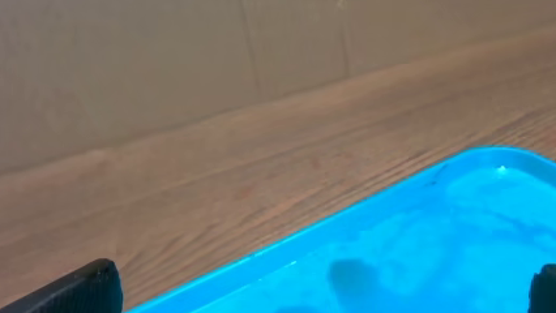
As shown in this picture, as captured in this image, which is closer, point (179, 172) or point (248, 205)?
point (248, 205)

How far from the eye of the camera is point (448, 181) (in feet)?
1.279

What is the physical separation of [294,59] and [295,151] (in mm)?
197

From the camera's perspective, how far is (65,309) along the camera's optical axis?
82mm

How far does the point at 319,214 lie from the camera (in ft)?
1.297

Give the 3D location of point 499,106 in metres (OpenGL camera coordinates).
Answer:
(0.278, 0.063, -0.502)

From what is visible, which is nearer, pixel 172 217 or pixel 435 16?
pixel 172 217

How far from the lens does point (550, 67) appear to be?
0.569m

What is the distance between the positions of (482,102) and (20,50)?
579 millimetres

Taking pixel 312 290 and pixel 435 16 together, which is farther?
pixel 435 16

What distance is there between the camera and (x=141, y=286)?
365mm

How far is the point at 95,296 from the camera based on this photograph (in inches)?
3.61

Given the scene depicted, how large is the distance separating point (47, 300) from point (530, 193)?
0.382 m

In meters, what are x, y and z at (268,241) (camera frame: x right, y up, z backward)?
(-0.007, -0.074, -0.379)

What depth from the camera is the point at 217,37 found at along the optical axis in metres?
0.597

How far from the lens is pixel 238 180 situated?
0.475 metres

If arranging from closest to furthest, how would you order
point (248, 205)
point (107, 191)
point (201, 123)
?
point (248, 205) < point (107, 191) < point (201, 123)

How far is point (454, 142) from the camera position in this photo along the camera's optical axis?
45.3 centimetres

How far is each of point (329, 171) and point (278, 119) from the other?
15.8 centimetres

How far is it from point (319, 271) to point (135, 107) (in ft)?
1.285

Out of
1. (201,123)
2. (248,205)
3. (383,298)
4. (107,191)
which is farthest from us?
(201,123)

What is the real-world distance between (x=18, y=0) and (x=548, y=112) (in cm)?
64.0

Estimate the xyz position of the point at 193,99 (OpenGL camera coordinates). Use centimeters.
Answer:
(-12.0, 8.2, -62.6)
